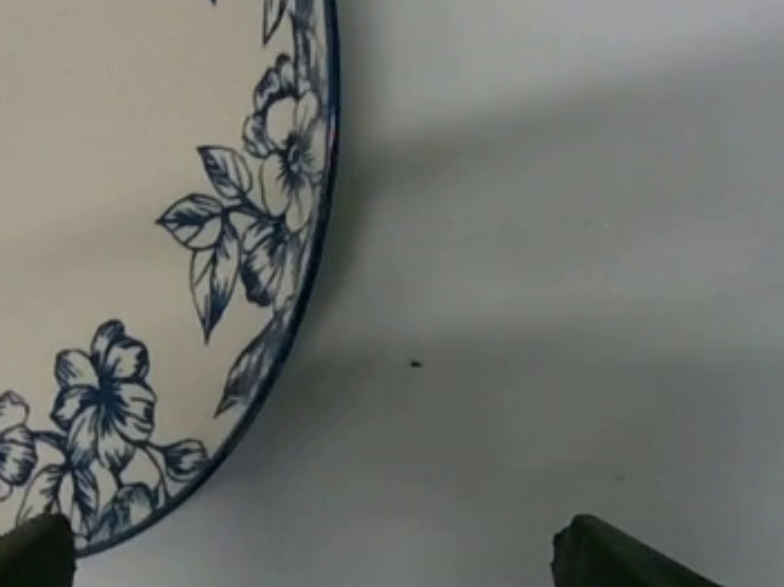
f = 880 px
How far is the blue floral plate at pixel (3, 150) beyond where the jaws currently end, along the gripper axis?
The blue floral plate at pixel (3, 150) is 0.113 m ahead.
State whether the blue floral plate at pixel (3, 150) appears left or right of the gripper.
I'm going with left.
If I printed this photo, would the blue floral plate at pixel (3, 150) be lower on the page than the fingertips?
No.
